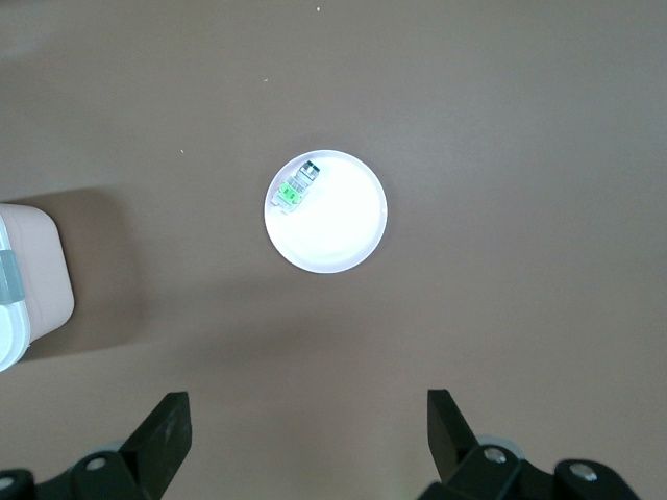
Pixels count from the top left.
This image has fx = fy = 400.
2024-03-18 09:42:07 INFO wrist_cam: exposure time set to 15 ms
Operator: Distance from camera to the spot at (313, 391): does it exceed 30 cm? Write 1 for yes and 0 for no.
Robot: 1
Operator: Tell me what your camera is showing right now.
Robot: Two black gripper fingers reach in from the bottom over a plain grey-brown surface, with a small clear and green item on a round white disc and part of a pale container at the left.
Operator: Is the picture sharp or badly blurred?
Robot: Fairly sharp
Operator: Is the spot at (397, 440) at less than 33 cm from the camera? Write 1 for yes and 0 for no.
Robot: 0
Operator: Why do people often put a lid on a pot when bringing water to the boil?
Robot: A lid keeps the heat in, so the water boils sooner.
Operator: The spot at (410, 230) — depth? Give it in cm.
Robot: The distance from the camera to the spot at (410, 230) is 62.3 cm.
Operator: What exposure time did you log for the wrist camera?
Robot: The logged exposure time was 15 ms.
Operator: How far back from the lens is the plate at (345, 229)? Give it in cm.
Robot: In camera coordinates, the plate at (345, 229) has a depth of 62.1 cm.
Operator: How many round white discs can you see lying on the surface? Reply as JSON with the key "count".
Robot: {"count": 1}
